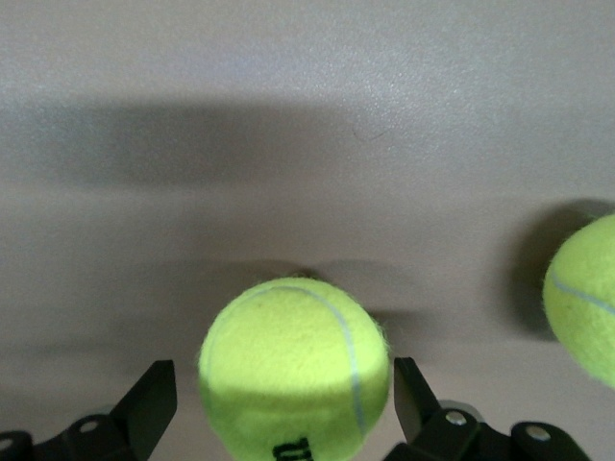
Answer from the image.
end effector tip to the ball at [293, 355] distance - 5.4 centimeters
